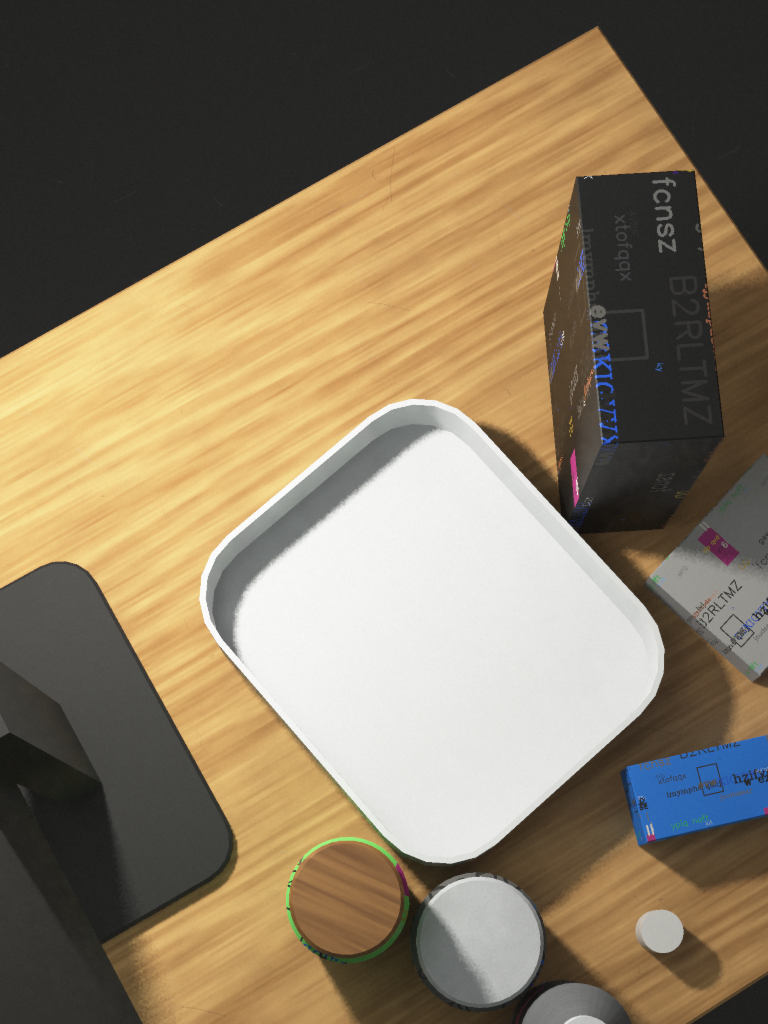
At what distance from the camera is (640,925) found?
3.442 feet

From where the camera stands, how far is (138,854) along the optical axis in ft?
3.505

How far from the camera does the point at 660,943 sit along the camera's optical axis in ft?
3.416

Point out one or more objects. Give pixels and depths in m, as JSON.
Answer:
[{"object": "box", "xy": [725, 574], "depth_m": 1.089}, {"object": "tray", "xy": [431, 631], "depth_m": 1.106}]

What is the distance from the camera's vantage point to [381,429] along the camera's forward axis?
112.4 centimetres

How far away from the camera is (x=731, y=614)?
1083mm

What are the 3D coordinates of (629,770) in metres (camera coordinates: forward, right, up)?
(1.052, 0.144, -0.152)

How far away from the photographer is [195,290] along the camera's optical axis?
116.2 centimetres

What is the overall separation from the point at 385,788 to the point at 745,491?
0.285 metres

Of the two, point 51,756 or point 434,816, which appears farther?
point 434,816

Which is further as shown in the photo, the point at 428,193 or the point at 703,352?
the point at 428,193

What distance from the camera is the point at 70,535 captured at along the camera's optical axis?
3.689 feet

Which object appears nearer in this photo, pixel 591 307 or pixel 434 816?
pixel 591 307

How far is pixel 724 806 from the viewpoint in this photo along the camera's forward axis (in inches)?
41.23

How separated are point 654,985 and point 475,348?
0.408 m

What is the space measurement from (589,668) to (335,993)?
0.247 metres

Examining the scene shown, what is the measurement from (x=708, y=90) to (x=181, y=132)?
647 millimetres

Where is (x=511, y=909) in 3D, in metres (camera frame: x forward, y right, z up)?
(0.977, 0.069, -0.216)
